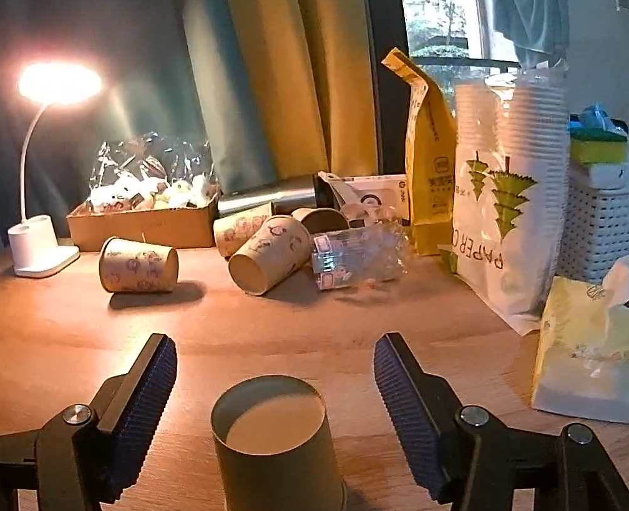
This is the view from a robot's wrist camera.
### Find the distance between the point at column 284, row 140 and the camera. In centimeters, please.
58.1cm

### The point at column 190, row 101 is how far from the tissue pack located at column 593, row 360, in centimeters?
68.2cm

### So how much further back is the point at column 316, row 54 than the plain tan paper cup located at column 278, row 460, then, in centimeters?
37.6cm

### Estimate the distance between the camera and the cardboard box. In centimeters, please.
55.0cm

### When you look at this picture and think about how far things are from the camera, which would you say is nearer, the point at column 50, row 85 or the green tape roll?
Not in view

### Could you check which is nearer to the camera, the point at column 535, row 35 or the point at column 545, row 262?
The point at column 545, row 262

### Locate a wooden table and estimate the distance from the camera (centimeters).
column 406, row 322, 35.7cm

